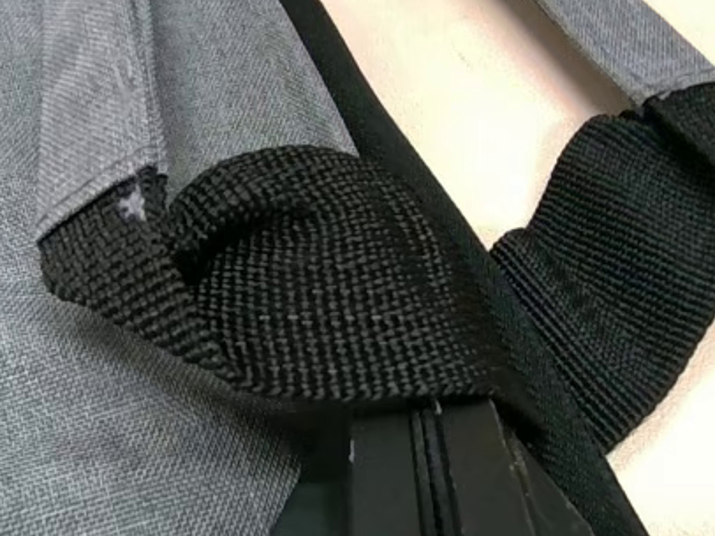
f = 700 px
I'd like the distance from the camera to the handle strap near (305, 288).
It's about 8 cm away.

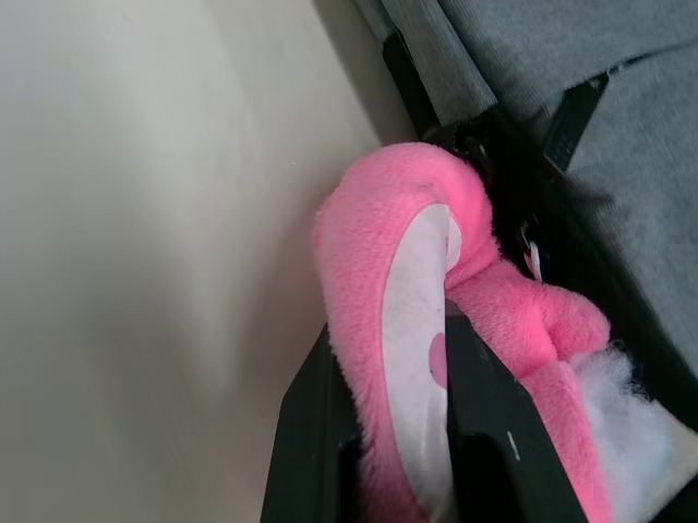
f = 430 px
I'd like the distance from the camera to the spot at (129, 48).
It's about 11 cm away.

